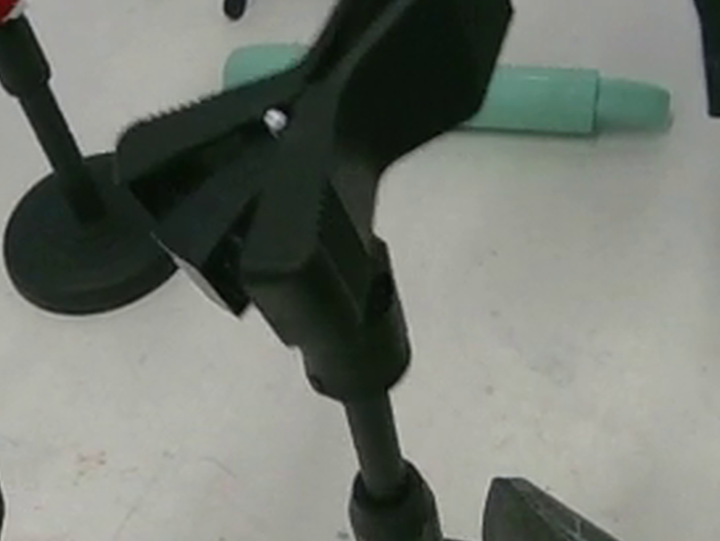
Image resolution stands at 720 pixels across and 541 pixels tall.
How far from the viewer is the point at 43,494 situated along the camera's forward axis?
461 millimetres

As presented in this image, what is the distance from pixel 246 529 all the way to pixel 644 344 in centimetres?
19.4

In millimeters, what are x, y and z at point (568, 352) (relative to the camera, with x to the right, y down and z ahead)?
(92, 37, 474)

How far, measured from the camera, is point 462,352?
1.579 feet

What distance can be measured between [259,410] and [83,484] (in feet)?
0.289

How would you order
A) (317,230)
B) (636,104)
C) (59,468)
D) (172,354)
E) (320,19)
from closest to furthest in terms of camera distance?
1. (317,230)
2. (59,468)
3. (172,354)
4. (636,104)
5. (320,19)

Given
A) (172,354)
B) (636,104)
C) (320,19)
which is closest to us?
(172,354)

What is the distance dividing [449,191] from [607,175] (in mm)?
79

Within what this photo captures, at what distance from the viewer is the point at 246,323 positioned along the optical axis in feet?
1.679

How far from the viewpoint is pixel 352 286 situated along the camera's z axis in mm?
178

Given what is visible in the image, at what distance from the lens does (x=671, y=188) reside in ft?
1.739

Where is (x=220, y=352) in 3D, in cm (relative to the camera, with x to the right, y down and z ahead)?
(-6.8, 4.0, 50.1)

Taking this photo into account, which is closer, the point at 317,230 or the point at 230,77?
the point at 317,230

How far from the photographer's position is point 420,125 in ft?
0.642

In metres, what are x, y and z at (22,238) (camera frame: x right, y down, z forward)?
(-0.183, -0.017, 0.552)

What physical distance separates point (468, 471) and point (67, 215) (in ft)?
0.856

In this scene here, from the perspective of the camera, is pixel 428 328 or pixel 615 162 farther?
pixel 615 162

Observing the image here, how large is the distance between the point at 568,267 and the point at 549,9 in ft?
0.657

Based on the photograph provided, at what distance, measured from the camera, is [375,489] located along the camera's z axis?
0.263 meters

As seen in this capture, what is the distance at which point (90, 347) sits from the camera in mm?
515

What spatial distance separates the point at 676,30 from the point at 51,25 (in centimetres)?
40.0

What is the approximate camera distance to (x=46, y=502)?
457mm

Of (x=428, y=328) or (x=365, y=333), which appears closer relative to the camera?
(x=365, y=333)
